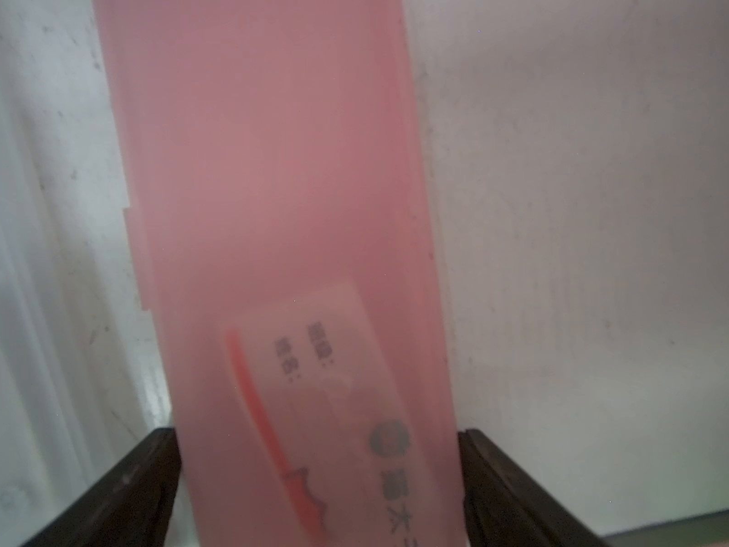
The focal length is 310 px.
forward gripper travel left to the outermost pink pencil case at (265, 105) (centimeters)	4
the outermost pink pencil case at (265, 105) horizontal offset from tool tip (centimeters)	2 left
